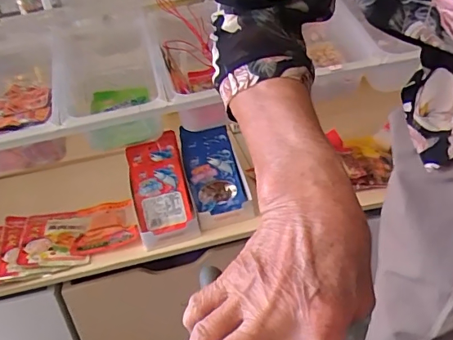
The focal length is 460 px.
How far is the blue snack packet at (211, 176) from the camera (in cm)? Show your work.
Opposite edges: (202, 130), (226, 213)
Real span: about 20.4 cm
Span in the image = sqrt((226 - 202)^2 + (213 - 130)^2) = 86 px
Distance from the camera = focal length * real span / span in the image = 460 * 20.4 / 86 = 109.1 cm
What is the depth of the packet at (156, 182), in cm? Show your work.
Opposite edges: (148, 141), (169, 232)
Real span: about 20.9 cm
Span in the image = sqrt((169 - 148)^2 + (232 - 141)^2) = 93 px
Distance from the camera = focal length * real span / span in the image = 460 * 20.9 / 93 = 103.4 cm
